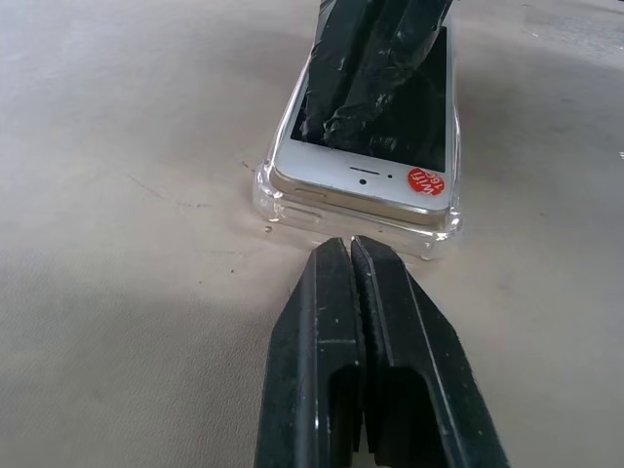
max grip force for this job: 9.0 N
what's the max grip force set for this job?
9.0 N

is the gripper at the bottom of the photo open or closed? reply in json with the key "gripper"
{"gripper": "closed"}

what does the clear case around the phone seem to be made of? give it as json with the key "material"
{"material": "clear plastic"}

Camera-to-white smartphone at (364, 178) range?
Roughly 10.7 centimetres

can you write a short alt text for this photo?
a black gripper points at a phone in a clear case lying on a pale surface.

